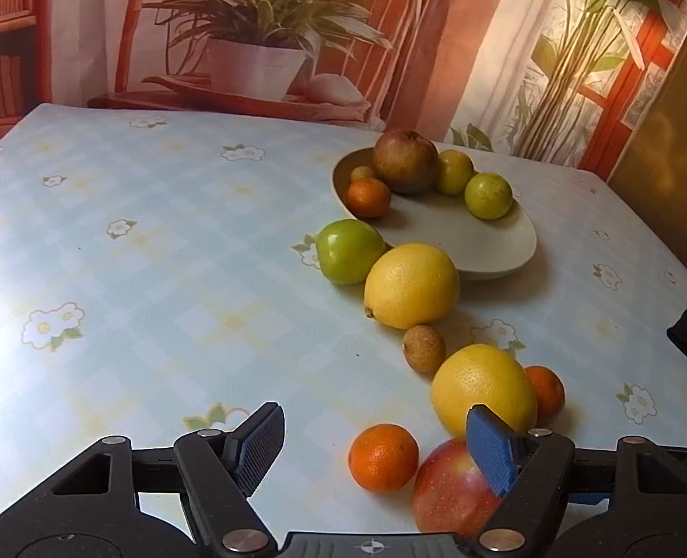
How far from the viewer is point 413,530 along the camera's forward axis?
19.2 cm

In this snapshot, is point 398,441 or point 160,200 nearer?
point 398,441

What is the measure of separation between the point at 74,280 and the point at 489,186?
1.179 ft

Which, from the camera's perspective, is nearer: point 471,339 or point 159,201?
point 471,339

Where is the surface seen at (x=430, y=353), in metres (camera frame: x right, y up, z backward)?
(0.052, -0.045, -0.256)

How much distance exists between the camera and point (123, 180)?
35.3 cm

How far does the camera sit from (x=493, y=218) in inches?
16.16

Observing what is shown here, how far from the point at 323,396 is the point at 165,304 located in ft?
0.386

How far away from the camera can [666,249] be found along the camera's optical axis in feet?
1.702

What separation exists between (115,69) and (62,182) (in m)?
0.301

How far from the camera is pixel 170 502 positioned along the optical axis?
0.174m

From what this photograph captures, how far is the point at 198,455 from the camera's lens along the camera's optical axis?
0.286 feet

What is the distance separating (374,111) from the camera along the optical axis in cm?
64.0

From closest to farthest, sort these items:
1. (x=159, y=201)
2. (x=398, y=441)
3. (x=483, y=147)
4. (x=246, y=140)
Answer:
(x=398, y=441), (x=159, y=201), (x=246, y=140), (x=483, y=147)

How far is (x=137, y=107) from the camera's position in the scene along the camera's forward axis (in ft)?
1.891

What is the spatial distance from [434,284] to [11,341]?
0.892 ft

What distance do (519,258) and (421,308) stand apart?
0.145 metres

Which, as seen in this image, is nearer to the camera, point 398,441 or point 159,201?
point 398,441

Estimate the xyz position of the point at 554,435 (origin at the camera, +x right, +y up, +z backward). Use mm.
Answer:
(52, -38, -94)

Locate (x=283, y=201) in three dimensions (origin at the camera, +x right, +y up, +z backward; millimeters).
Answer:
(-53, 67, -374)

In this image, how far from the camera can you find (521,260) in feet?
1.153

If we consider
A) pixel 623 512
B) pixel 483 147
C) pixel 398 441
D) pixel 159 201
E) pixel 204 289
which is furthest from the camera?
pixel 483 147

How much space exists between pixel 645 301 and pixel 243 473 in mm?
465
